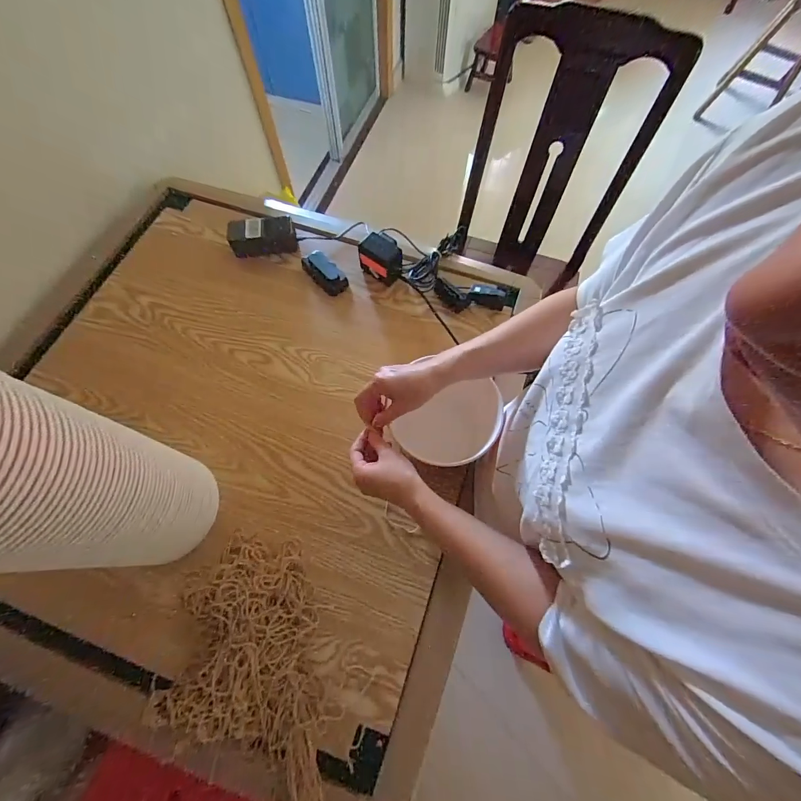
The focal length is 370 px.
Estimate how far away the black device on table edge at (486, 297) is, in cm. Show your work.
Opposite edges: (468, 290), (505, 301)
True size ≈ 7.5 cm
Apparent size = √((505 - 468)² + (301 - 290)²) = 39 px
Depth = focal length · true size / apparent size = 370 · 7.5 / 39 = 71.2 cm
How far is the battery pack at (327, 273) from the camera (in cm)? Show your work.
Opposite edges: (308, 254), (342, 292)
True size ≈ 10.4 cm
Apparent size = √((342 - 308)² + (292 - 254)²) = 51 px
Depth = focal length · true size / apparent size = 370 · 10.4 / 51 = 75.5 cm
